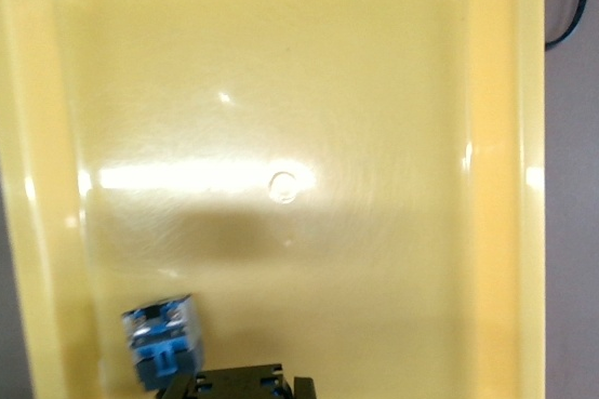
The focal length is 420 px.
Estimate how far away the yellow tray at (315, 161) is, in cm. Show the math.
Real size ~ 26.6 cm
Edge pixels: (13, 247), (543, 247)
Size in pixels = 543 - 13 = 530 px
Depth = focal length * real size / size in pixels = 420 * 26.6 / 530 = 21.1 cm
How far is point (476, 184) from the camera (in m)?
0.24
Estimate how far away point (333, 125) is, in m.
0.23
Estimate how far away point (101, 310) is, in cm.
22.7
